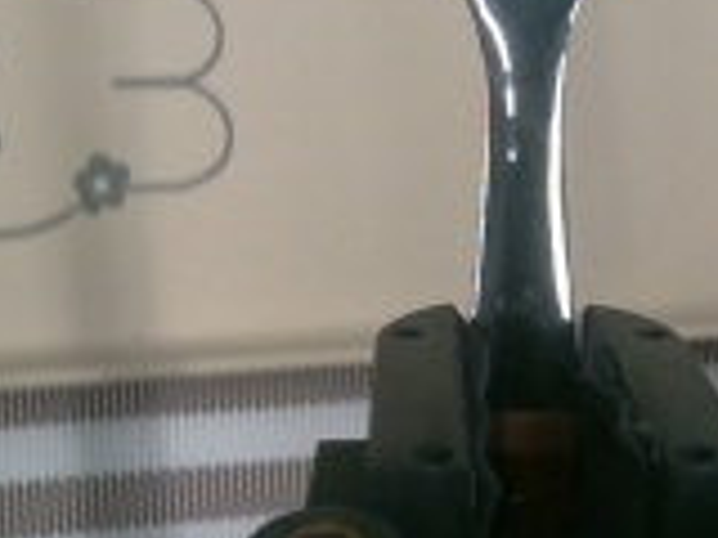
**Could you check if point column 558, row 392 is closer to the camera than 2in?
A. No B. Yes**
A. No

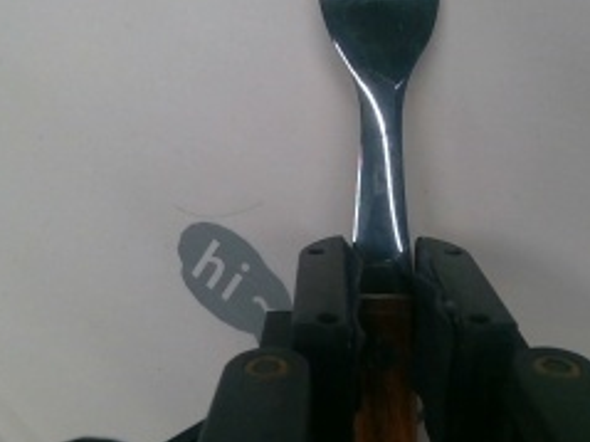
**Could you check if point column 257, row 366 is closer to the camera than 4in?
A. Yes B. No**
A. Yes

